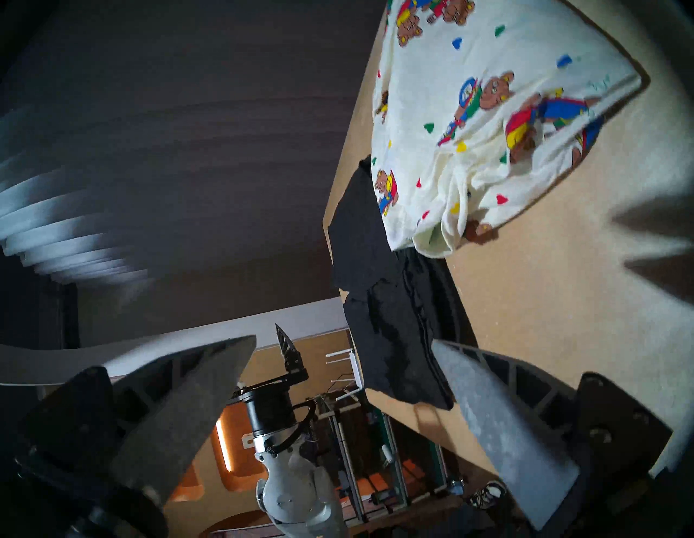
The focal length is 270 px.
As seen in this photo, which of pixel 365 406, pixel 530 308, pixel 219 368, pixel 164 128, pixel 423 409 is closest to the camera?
pixel 219 368

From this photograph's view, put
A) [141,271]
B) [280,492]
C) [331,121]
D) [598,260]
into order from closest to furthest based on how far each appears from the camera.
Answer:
[598,260]
[280,492]
[331,121]
[141,271]

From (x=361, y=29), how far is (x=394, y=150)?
832 mm

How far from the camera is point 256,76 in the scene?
32.76 inches

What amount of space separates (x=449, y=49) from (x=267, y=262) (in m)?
2.529

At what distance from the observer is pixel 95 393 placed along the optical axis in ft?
0.150

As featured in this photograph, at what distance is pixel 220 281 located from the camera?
95.54 inches

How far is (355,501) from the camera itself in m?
1.408

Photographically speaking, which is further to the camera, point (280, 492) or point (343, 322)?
point (343, 322)

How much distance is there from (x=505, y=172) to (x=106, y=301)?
10.142 feet

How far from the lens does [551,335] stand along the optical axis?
19.0 centimetres

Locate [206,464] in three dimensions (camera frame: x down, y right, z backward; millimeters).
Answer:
(1536, -1065, -1797)

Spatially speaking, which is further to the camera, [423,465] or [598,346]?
[423,465]

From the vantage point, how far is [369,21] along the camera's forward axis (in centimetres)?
72.5

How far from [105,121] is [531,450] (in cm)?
130.6

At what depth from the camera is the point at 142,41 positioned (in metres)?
0.580

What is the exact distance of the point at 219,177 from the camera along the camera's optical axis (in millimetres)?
1271

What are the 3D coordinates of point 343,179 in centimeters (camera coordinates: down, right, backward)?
(-20.5, 0.0, -60.7)

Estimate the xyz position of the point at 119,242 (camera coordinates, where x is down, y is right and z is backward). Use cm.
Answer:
(-16.6, -148.4, -156.5)

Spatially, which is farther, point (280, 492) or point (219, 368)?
point (280, 492)

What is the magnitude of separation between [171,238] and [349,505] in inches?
86.84

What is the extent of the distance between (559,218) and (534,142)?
60mm

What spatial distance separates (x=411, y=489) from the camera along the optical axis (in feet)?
5.298
